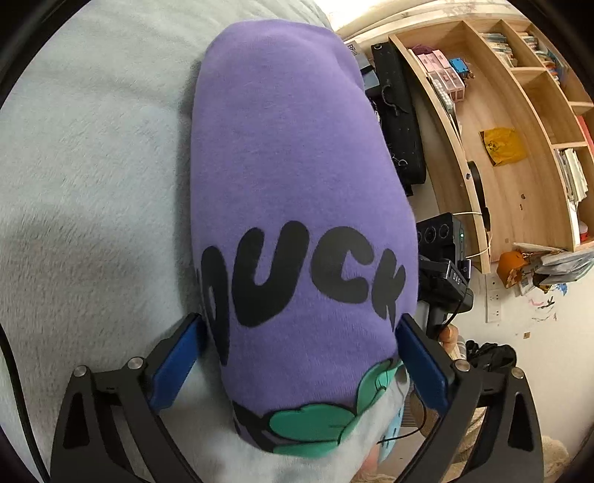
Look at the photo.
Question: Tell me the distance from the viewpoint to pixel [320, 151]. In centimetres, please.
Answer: 8.0 centimeters

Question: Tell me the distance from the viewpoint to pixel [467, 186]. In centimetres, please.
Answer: 63.2 centimeters

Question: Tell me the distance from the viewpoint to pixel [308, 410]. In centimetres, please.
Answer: 7.0 centimeters

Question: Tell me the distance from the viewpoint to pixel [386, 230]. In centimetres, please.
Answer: 8.4 centimeters

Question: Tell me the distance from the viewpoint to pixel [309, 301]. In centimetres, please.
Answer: 7.3 centimeters

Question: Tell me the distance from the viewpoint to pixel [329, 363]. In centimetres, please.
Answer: 7.2 centimeters

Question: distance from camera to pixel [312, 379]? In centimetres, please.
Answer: 7.0 centimeters

